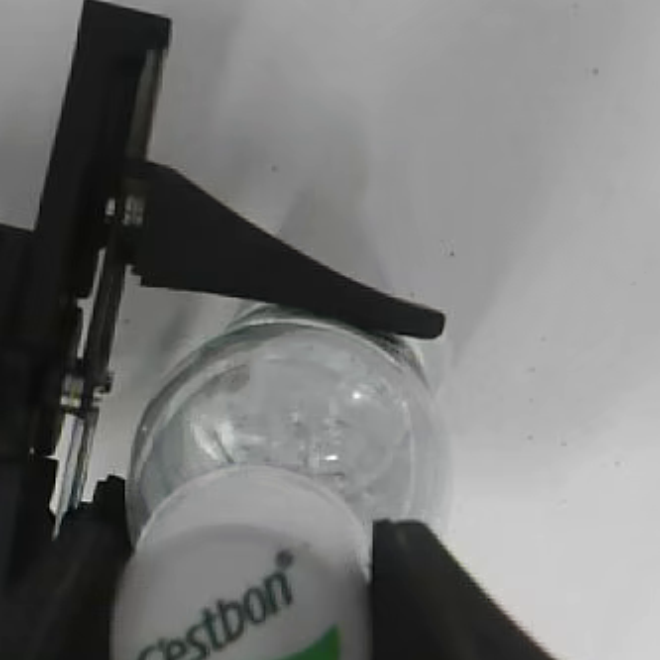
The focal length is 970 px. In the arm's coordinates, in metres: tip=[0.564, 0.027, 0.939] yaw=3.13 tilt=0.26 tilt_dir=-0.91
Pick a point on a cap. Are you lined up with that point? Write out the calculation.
Cap: pixel (240, 641)
Where the gripper would land: (245, 596)
Gap right in the image ~ 0.000 m
Gap up in the image ~ -0.003 m
Image right, in the arm's axes = (cos(yaw), sin(yaw)) = (cos(3.13), sin(3.13)) = (-1.000, 0.012)
Image up, in the arm's axes = (-sin(yaw), cos(yaw)) = (-0.012, -1.000)
Move = gap right * image right + gap up * image up = 0.000 * (-1.000, 0.012) + (-0.003) * (-0.012, -1.000) = (0.000, 0.003) m
New position = tip + move = (0.564, 0.027) + (0.000, 0.003) = (0.564, 0.030) m
Length of the move = sqrt(0.000**2 + 0.003**2) = 0.003 m
Lined up (within 0.02 m)? 0.003 < 0.02, so yes
